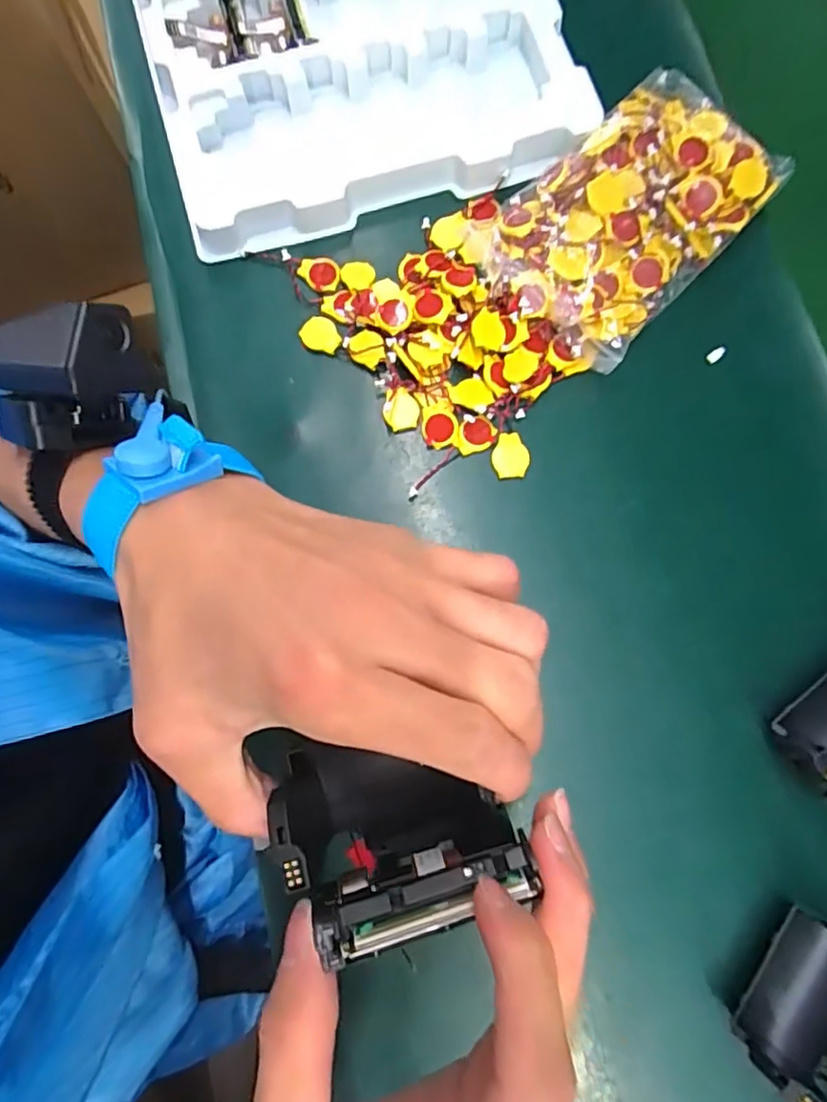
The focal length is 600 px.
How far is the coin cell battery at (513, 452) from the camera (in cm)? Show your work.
Opposite edges: (510, 432), (510, 479)
True size ≈ 2.6 cm
Size in pixels = 479 - 432 = 47 px
Depth = focal length · true size / size in pixels = 600 · 2.6 / 47 = 33.2 cm
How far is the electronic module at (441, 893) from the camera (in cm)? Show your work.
Opposite edges: (314, 932), (531, 856)
True size ≈ 7.0 cm
Size in pixels = √((531 - 314)² + (932 - 856)²) = 230 px
Depth = focal length · true size / size in pixels = 600 · 7.0 / 230 = 18.3 cm
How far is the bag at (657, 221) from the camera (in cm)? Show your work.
Opposite edges: (718, 106), (523, 317)
True size ≈ 16.1 cm
Size in pixels = √((718 - 523)² + (317 - 106)²) = 287 px
Depth = focal length · true size / size in pixels = 600 · 16.1 / 287 = 33.7 cm
